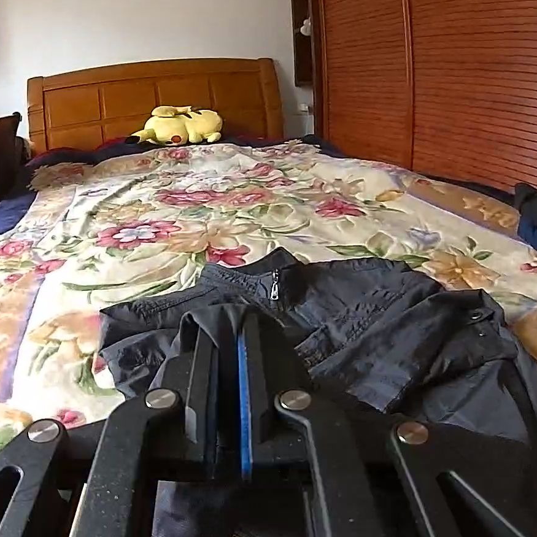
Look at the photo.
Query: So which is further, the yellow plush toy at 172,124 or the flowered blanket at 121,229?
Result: The yellow plush toy, it's more distant.
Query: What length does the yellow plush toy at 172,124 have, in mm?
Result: I'd put the yellow plush toy at 172,124 at 380 millimetres.
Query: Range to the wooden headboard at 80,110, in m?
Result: The camera is 1.823 metres from the wooden headboard at 80,110.
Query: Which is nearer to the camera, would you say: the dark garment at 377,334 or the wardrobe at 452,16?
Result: the dark garment
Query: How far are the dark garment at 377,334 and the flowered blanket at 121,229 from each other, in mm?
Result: Straight line: 710 millimetres.
